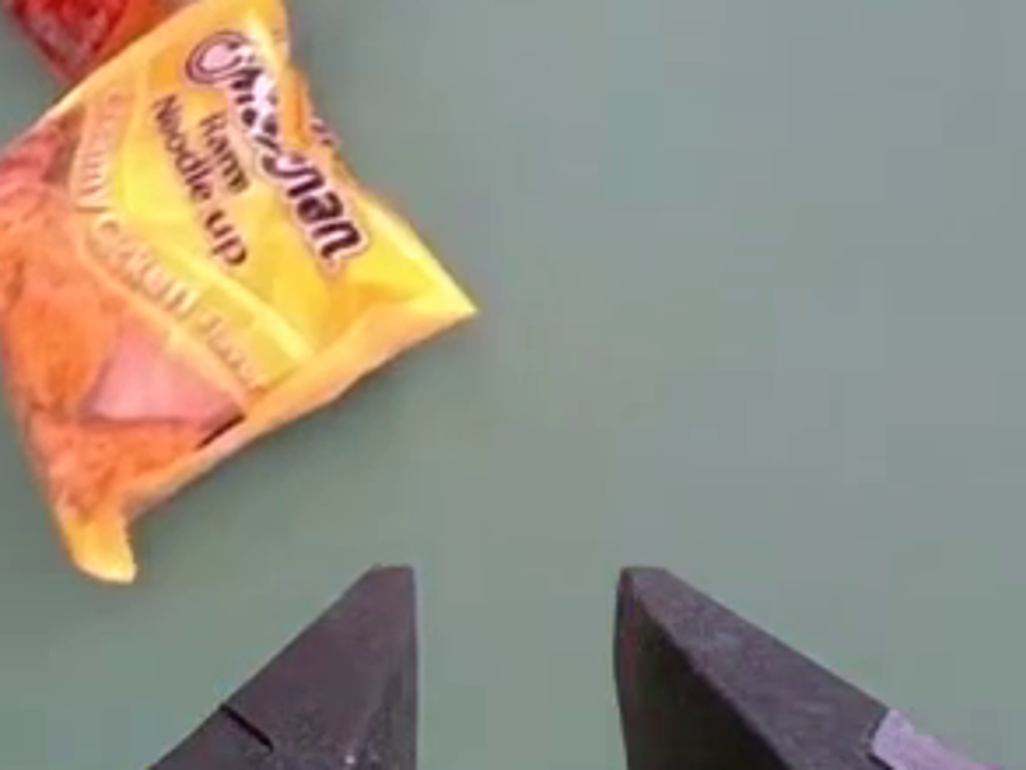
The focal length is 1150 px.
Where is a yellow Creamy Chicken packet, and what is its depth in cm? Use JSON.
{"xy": [201, 278], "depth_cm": 27.7}
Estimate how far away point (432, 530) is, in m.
0.274
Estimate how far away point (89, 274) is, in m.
0.284
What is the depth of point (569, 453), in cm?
27.3
